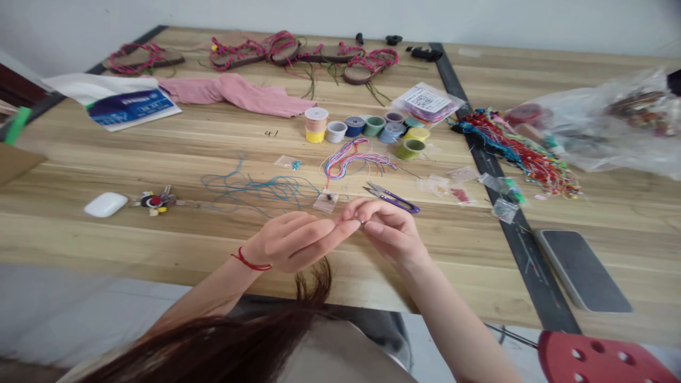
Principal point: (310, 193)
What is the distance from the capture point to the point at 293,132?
1.402 feet

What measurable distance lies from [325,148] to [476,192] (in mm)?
346

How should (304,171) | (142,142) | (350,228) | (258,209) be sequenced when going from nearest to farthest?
(350,228), (258,209), (304,171), (142,142)

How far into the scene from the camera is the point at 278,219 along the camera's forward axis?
165mm

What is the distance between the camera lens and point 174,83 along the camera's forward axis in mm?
481

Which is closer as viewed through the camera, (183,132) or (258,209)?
(258,209)

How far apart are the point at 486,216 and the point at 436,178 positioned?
0.130 m

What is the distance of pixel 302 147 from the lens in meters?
0.401

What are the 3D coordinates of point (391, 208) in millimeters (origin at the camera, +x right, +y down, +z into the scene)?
(91, 23, 187)

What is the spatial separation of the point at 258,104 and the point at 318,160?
0.277 m

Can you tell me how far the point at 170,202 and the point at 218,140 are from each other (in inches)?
8.67

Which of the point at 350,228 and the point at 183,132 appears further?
the point at 183,132

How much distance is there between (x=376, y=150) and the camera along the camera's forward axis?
39.6 centimetres

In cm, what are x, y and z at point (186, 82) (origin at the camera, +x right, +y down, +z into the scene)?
(-35.7, -41.8, 47.7)

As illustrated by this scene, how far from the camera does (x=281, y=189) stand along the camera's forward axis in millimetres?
346

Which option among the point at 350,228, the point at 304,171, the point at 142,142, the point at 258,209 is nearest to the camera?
the point at 350,228

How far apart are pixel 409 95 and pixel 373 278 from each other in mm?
454

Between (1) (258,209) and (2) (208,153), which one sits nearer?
(1) (258,209)

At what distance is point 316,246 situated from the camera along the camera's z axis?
0.421ft

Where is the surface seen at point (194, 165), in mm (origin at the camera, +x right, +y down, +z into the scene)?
(-260, -81, 373)

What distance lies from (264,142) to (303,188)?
0.191 m

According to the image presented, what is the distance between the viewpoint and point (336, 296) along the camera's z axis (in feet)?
0.812

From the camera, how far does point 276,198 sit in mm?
334
